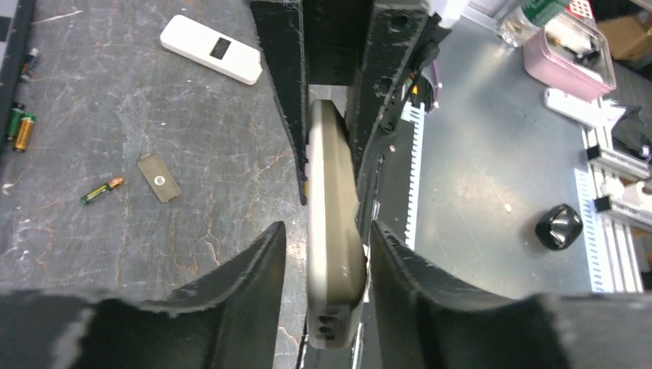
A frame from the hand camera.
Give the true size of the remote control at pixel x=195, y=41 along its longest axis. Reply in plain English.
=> Roughly 134 millimeters.
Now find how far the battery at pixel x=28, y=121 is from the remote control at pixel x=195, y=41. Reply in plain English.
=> Roughly 208 millimeters.
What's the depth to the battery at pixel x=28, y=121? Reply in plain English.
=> It's 349 millimeters away.
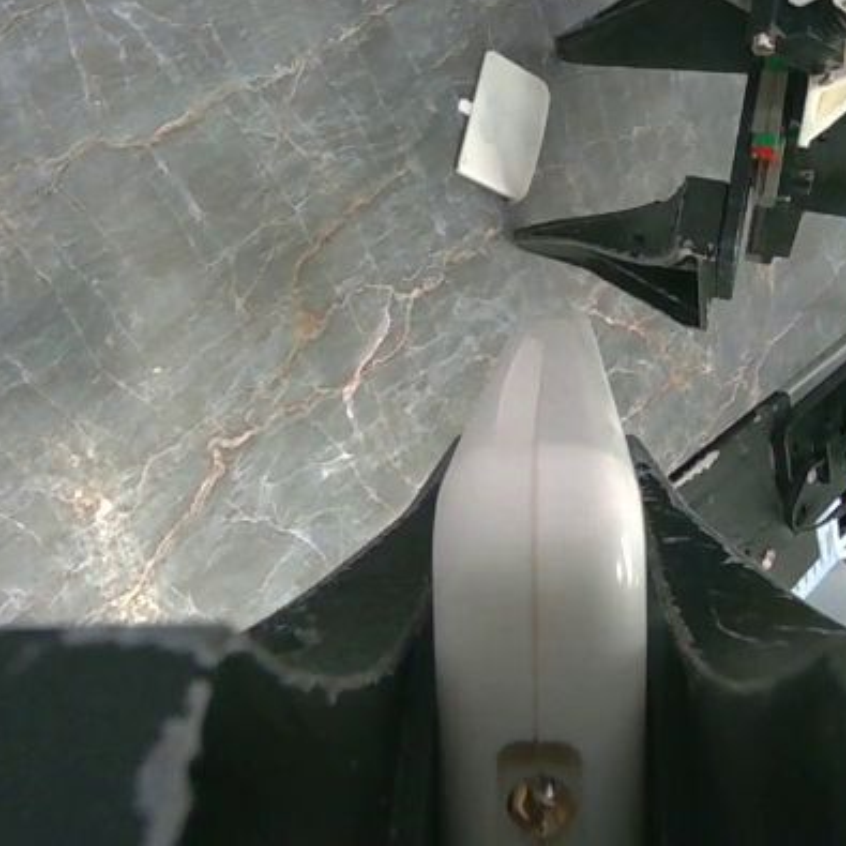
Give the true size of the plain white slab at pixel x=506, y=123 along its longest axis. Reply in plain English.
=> Roughly 49 millimeters.
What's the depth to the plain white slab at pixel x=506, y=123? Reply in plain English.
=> It's 349 millimeters away.
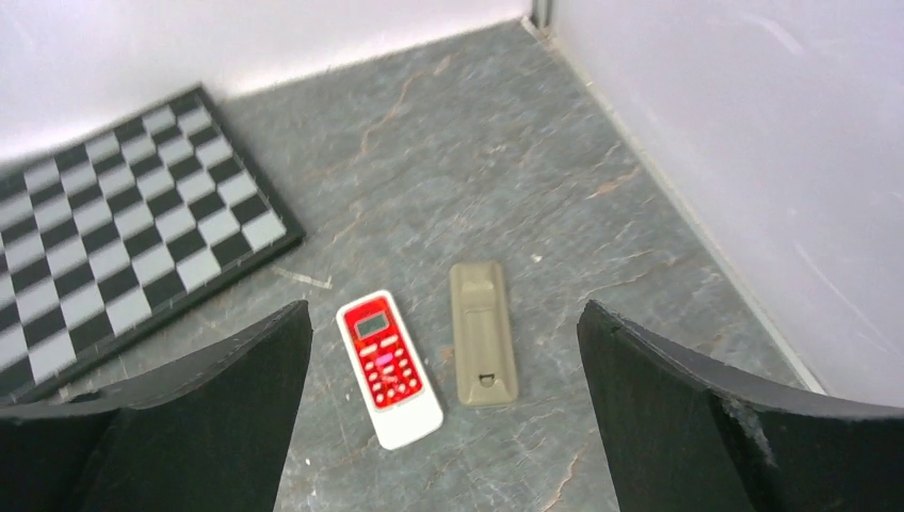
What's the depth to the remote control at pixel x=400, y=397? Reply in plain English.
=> It's 370 millimeters away.
